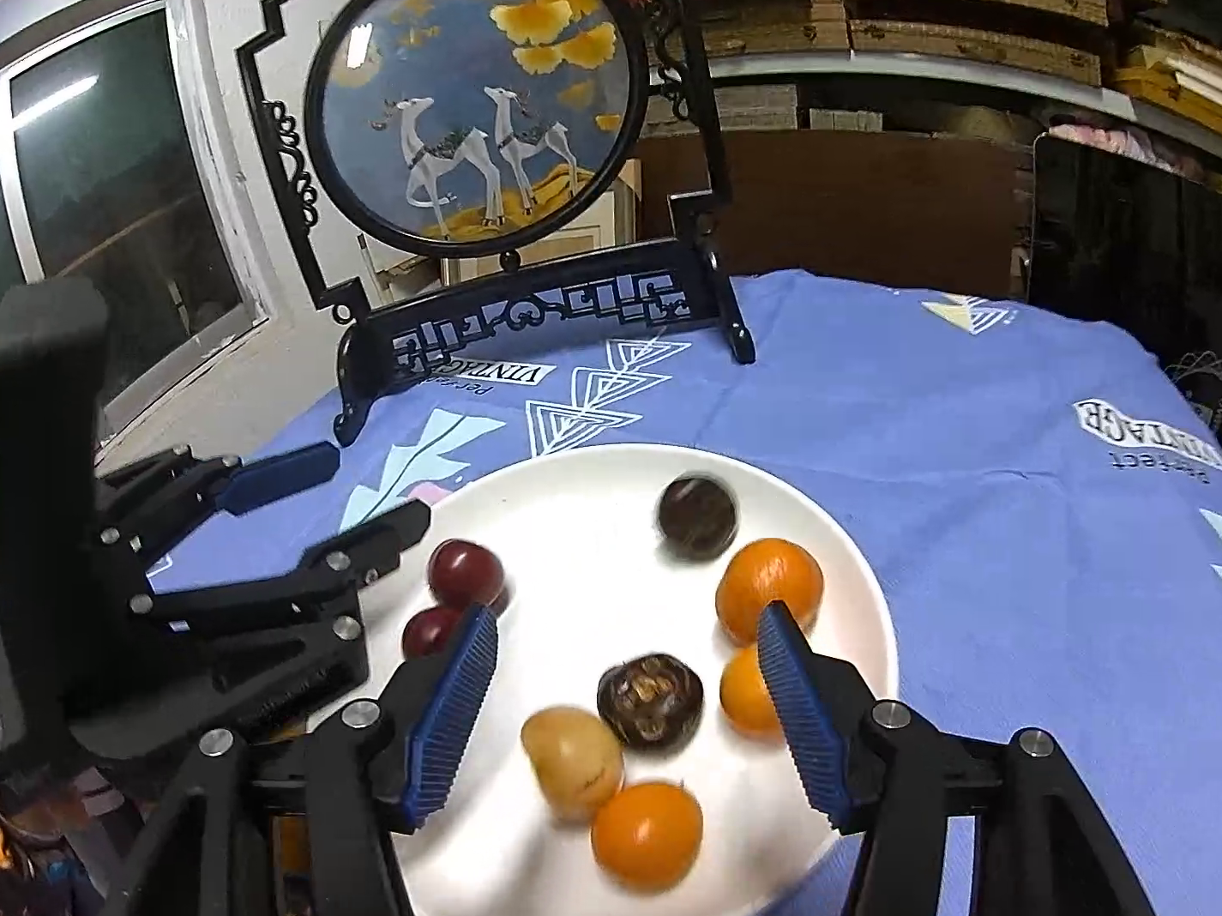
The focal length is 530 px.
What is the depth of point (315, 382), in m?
1.240
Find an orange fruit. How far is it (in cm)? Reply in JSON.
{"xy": [766, 572], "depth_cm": 19.6}
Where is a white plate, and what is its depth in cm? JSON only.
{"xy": [499, 882], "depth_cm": 15.1}
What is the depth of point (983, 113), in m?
0.687
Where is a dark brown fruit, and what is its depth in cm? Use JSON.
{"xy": [652, 696], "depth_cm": 18.7}
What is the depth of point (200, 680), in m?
0.083
